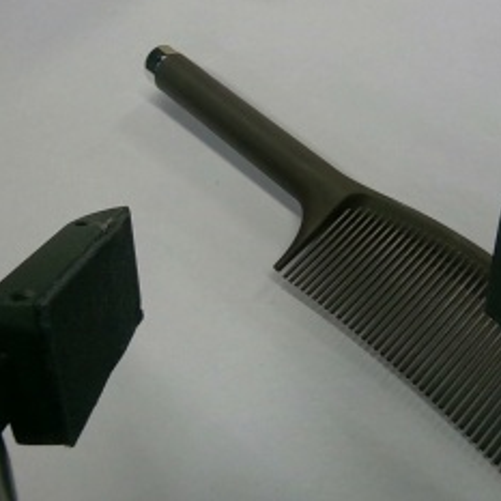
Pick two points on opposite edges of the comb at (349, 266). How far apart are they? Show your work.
Real size ≈ 4.7 cm
Opposite edges: (318, 302), (404, 206)
Apparent size = √((404 - 318)² + (302 - 206)²) = 129 px
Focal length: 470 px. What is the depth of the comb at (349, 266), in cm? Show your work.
Depth = focal length × real size / apparent size = 470 × 4.7 / 129 = 17.1 cm
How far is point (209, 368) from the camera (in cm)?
16.0
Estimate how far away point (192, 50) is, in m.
0.234
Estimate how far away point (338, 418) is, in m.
0.146
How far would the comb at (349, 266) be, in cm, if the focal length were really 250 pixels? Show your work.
Depth = focal length × real size / apparent size = 250 × 4.7 / 129 = 9.1 cm
